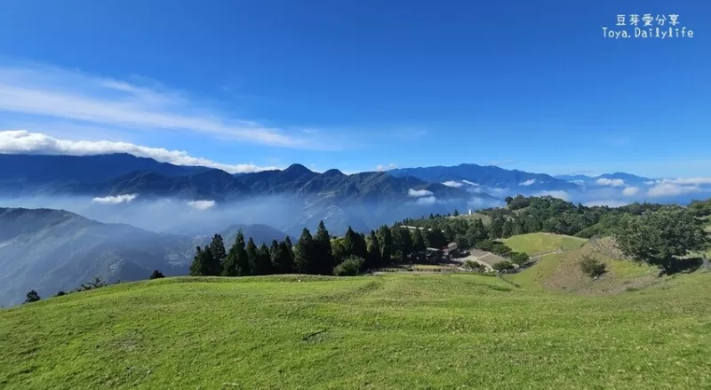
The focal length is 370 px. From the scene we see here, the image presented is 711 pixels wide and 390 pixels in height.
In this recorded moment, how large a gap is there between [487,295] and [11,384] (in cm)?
3567

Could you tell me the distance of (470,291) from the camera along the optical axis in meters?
39.4

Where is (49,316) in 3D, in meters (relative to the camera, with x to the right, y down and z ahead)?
(-24.21, 9.63, 29.30)

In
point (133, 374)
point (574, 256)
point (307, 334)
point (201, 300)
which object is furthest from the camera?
point (574, 256)

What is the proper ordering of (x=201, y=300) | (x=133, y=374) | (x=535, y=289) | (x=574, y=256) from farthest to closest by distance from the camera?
(x=574, y=256) → (x=535, y=289) → (x=201, y=300) → (x=133, y=374)

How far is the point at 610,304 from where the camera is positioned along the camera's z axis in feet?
95.2

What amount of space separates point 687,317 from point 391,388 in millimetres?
19975

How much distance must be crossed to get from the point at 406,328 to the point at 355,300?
1019cm

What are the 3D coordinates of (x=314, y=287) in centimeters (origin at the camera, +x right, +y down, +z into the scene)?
(-455, 1017, 4075)

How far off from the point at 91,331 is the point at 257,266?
163ft

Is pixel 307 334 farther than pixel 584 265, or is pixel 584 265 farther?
pixel 584 265

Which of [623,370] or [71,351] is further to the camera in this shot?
[71,351]

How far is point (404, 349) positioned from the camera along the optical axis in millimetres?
19812

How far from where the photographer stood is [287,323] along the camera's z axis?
990 inches

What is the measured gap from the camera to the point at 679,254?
175ft

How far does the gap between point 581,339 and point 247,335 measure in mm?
18985

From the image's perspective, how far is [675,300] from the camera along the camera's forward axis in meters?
27.5

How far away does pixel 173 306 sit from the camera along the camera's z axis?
29922mm

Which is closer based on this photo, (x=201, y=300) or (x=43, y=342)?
(x=43, y=342)

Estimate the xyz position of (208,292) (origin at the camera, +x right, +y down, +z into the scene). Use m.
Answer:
(-14.28, 9.49, 35.97)

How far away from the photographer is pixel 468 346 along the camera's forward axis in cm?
1973

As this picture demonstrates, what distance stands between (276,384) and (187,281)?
3359 centimetres

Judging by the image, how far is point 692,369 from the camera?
48.9 feet
